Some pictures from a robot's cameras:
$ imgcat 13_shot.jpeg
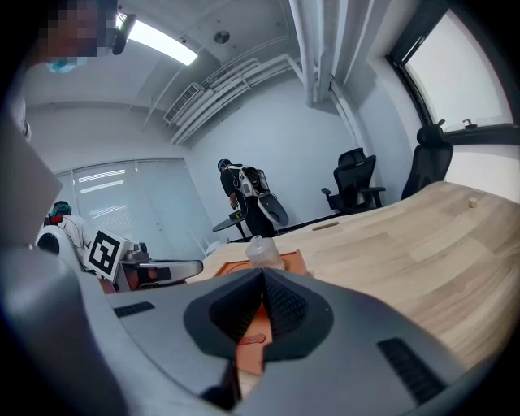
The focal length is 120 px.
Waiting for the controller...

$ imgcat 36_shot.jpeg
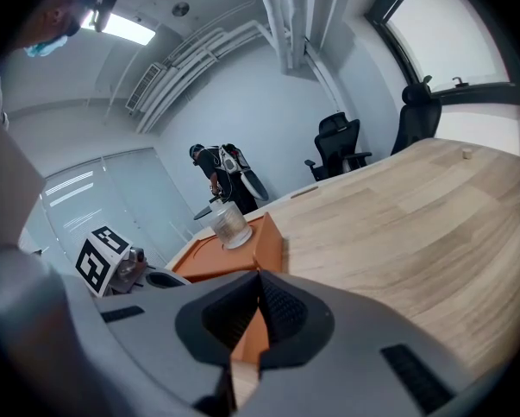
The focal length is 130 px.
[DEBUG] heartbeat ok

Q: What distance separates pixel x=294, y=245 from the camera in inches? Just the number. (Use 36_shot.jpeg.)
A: 10.6
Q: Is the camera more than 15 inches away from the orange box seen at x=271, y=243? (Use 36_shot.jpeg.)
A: no
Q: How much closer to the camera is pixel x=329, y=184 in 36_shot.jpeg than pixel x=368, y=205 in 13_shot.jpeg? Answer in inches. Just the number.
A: 27.4
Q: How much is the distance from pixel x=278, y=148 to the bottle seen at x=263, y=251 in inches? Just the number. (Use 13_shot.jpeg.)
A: 79.6
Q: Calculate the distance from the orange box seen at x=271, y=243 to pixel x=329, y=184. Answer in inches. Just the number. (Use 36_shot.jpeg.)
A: 14.1
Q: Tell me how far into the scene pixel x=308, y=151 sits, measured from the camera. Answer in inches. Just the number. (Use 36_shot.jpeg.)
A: 70.0
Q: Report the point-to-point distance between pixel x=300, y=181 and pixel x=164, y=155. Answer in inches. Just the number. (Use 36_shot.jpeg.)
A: 106.3
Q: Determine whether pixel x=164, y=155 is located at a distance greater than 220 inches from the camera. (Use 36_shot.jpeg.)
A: no
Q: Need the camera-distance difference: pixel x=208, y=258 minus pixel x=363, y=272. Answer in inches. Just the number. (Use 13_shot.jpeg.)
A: 18.6
